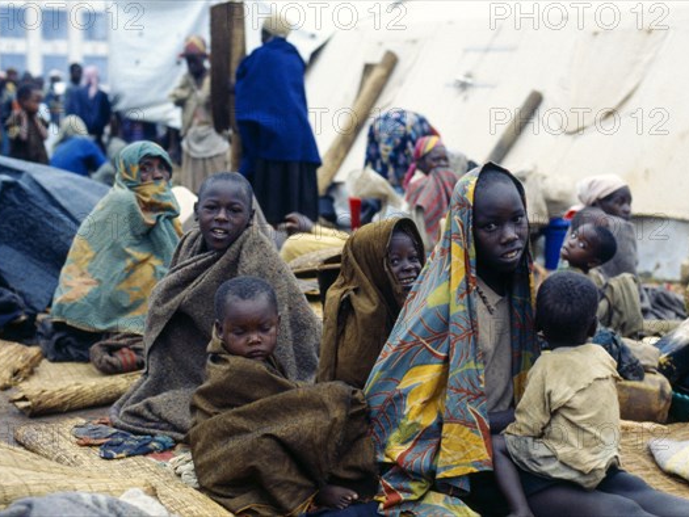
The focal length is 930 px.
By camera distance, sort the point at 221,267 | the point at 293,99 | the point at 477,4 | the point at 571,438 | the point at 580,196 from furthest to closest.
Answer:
the point at 477,4, the point at 293,99, the point at 580,196, the point at 221,267, the point at 571,438

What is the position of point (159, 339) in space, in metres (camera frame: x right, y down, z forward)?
(-0.79, 0.34, 4.00)

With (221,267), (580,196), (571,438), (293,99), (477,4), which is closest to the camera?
(571,438)

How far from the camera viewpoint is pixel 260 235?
12.9 ft

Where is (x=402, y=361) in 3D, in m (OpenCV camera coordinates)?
(0.19, 0.34, 3.04)

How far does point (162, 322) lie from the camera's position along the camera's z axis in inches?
155

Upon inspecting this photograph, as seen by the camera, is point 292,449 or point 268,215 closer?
point 292,449

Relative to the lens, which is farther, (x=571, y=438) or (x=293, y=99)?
(x=293, y=99)

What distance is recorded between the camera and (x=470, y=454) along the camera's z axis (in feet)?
9.42

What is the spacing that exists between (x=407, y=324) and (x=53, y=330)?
9.58 feet

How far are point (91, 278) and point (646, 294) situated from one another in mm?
3440

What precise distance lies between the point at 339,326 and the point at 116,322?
2.12 metres

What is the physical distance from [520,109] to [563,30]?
97cm

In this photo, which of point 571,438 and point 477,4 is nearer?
point 571,438

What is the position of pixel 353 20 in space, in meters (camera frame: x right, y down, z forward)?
(0.12, -3.15, 12.36)

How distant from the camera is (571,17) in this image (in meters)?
9.32

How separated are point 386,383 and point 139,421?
1.26 m

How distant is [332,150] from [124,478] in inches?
315

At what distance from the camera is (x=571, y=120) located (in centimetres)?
873

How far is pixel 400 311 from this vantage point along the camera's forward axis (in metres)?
3.22

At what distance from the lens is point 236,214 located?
3902 millimetres

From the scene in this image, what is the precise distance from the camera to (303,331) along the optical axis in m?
3.96

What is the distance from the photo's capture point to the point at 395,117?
839cm
